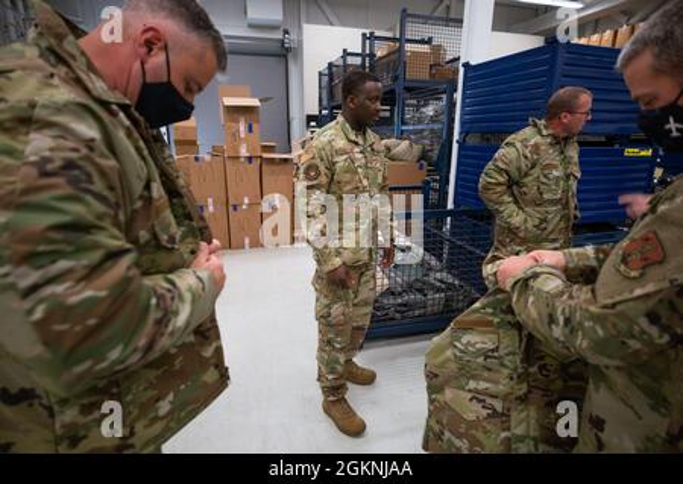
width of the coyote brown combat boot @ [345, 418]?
approx. 0.10 m
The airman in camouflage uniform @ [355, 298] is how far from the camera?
approx. 2.04 m
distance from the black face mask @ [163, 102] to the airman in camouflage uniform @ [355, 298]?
approx. 1.29 m
